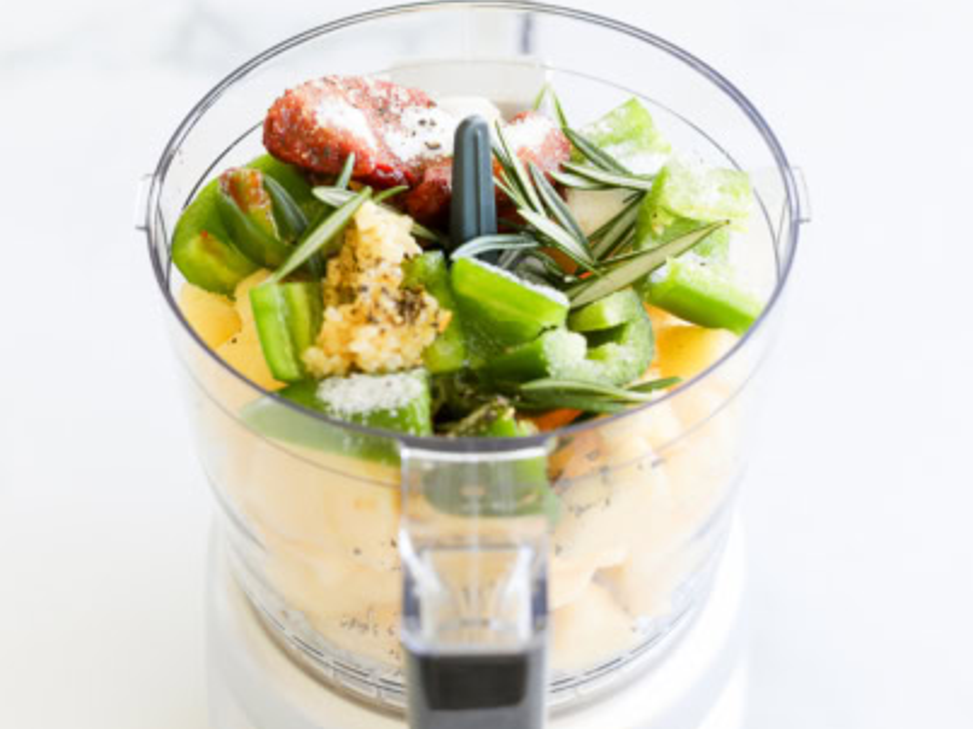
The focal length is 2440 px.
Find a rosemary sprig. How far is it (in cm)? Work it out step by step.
Pixel: (585, 394)
Edges: (513, 397), (679, 380)
Size in pixels = √((679 - 513)² + (397 - 380)²) = 167 px
True size ≈ 3.3 cm
Depth = focal length × true size / size in pixels = 2440 × 3.3 / 167 = 48.2 cm
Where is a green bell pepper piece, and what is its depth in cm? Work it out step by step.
Pixel: (331, 404)
Edges: (242, 421), (428, 409)
Size in pixels = √((428 - 242)² + (421 - 409)²) = 186 px
True size ≈ 3.6 cm
Depth = focal length × true size / size in pixels = 2440 × 3.6 / 186 = 47.2 cm
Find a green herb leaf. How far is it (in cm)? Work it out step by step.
Pixel: (636, 266)
Edges: (571, 300), (725, 223)
Size in pixels = √((725 - 571)² + (300 - 223)²) = 172 px
True size ≈ 3.5 cm
Depth = focal length × true size / size in pixels = 2440 × 3.5 / 172 = 49.7 cm
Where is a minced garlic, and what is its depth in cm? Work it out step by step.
Pixel: (373, 302)
Edges: (365, 370), (385, 211)
Size in pixels = √((385 - 365)² + (370 - 211)²) = 160 px
True size ≈ 3.2 cm
Depth = focal length × true size / size in pixels = 2440 × 3.2 / 160 = 48.8 cm
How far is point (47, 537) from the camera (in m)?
0.65
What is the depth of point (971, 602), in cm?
63.2
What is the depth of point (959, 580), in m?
0.64
